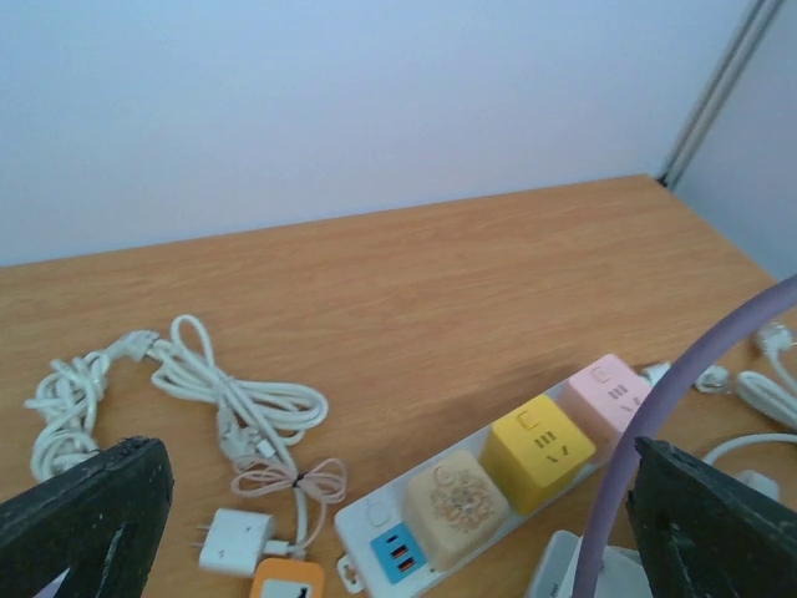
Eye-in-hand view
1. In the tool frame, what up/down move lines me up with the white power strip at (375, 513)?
24 cm down
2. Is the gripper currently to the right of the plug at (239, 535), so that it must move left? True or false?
true
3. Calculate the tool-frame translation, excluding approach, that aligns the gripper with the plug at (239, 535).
12 cm left; 24 cm down
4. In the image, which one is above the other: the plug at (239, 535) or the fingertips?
the fingertips
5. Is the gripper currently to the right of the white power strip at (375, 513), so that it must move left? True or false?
true
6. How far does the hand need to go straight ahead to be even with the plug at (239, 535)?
17 cm
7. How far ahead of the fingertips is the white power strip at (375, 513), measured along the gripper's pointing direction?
19 cm
